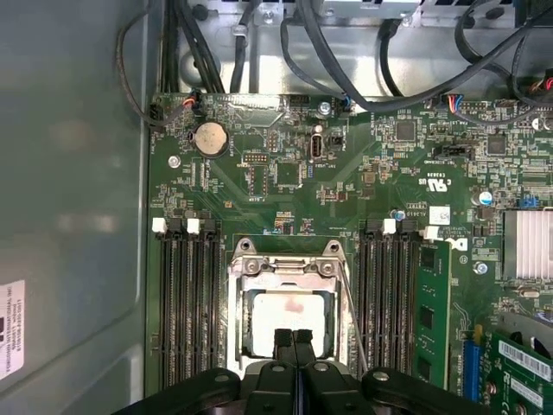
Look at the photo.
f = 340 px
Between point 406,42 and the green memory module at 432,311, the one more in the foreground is the green memory module at 432,311.
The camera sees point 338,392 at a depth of 9 cm.
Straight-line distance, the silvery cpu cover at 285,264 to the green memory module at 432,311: 9 cm.
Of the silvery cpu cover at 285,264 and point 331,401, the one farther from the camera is the silvery cpu cover at 285,264.
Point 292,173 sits 22 cm from the camera.
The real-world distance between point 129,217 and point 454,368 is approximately 22 cm.
